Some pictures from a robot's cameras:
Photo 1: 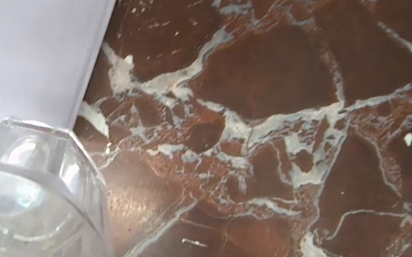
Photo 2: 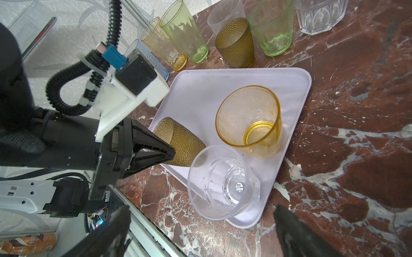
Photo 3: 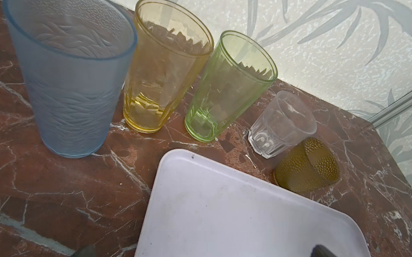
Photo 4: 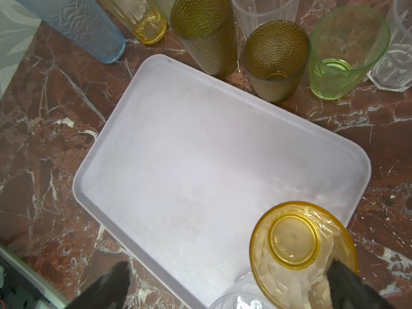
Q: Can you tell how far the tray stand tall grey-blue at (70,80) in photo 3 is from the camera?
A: Seen from the camera, the tray stand tall grey-blue at (70,80) in photo 3 lies at a depth of 0.148 metres.
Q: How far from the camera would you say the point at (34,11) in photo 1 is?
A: Looking through the camera, the point at (34,11) in photo 1 is about 0.197 metres away.
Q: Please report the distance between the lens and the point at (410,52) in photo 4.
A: Seen from the camera, the point at (410,52) in photo 4 lies at a depth of 0.176 metres.
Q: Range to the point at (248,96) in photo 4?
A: The z-distance from the camera to the point at (248,96) in photo 4 is 0.290 metres.
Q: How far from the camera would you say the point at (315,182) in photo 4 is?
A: Seen from the camera, the point at (315,182) in photo 4 lies at a depth of 0.244 metres.
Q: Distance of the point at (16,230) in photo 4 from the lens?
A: Looking through the camera, the point at (16,230) in photo 4 is about 0.404 metres away.
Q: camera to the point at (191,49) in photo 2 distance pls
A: The estimated depth of the point at (191,49) in photo 2 from the camera is 0.427 metres.
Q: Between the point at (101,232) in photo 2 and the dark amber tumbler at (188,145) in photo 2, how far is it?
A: The estimated distance from the point at (101,232) in photo 2 to the dark amber tumbler at (188,145) in photo 2 is 0.189 metres.
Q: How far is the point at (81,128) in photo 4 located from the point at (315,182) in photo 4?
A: As the crow flies, the point at (81,128) in photo 4 to the point at (315,182) in photo 4 is 0.412 metres.
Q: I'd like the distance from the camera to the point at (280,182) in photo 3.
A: The point at (280,182) in photo 3 appears at a camera distance of 0.356 metres.
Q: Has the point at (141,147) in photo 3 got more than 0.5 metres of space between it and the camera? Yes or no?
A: no
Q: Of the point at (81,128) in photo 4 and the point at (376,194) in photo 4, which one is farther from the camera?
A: Seen from the camera, of the point at (376,194) in photo 4 and the point at (81,128) in photo 4 the further one is the point at (81,128) in photo 4.
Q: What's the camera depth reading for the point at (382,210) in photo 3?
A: The photo places the point at (382,210) in photo 3 at a depth of 0.481 metres.
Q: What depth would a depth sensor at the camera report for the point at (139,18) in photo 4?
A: The range from the camera to the point at (139,18) in photo 4 is 0.340 metres.
